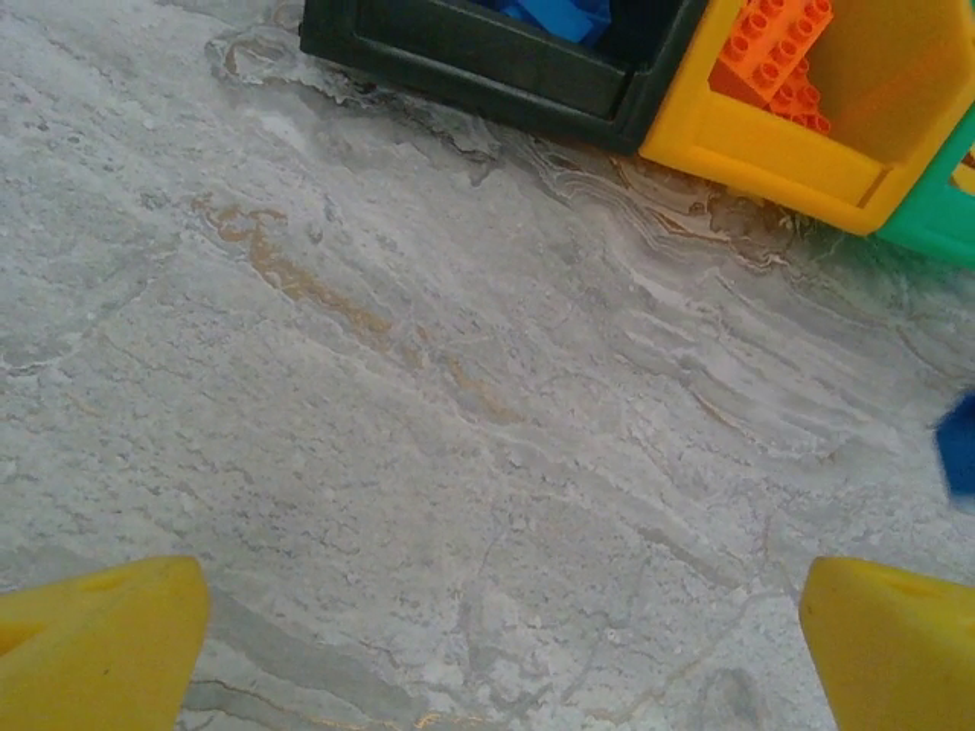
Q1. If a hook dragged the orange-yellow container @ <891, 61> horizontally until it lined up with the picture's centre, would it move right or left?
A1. left

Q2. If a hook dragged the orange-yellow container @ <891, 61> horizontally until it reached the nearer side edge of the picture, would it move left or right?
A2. right

